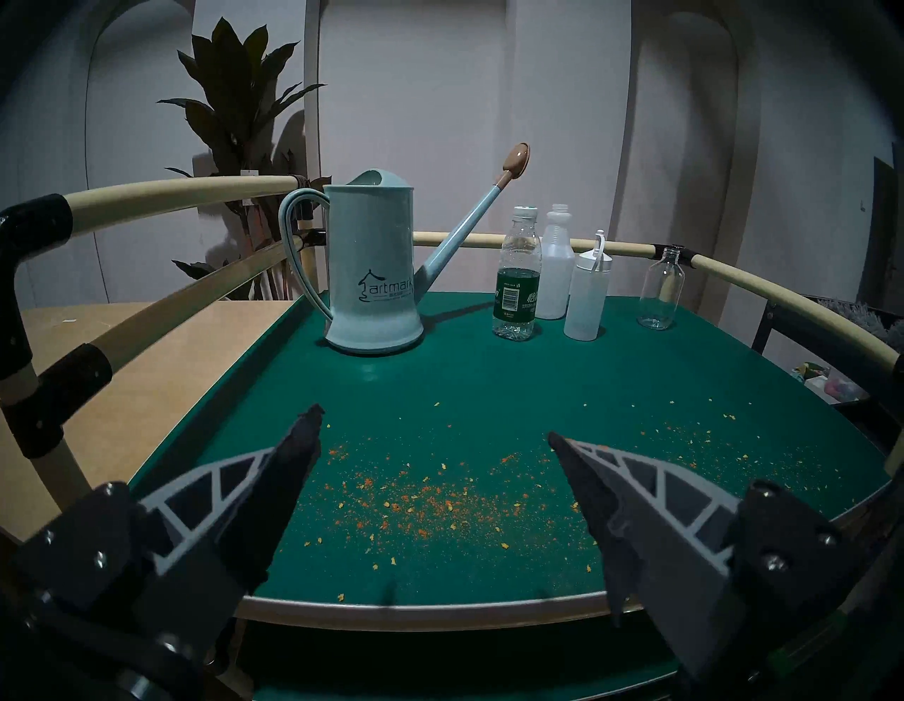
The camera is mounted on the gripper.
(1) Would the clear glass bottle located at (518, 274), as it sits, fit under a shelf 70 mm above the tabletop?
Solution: No
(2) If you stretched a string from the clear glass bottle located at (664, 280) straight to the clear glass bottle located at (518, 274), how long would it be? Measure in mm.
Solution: 277 mm
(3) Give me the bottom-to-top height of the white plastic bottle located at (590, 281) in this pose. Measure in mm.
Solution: 127 mm
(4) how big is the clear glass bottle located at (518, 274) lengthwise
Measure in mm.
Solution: 184 mm
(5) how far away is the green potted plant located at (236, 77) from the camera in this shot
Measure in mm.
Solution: 909 mm
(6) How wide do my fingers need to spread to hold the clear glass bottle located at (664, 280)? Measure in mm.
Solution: 62 mm
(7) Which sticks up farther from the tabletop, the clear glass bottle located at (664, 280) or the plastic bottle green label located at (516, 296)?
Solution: The clear glass bottle
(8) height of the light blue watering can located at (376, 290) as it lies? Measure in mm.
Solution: 204 mm
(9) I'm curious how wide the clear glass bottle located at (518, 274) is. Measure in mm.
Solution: 58 mm
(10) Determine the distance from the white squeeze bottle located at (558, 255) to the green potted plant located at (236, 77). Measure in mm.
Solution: 1170 mm
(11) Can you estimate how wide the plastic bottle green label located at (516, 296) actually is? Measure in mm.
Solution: 58 mm
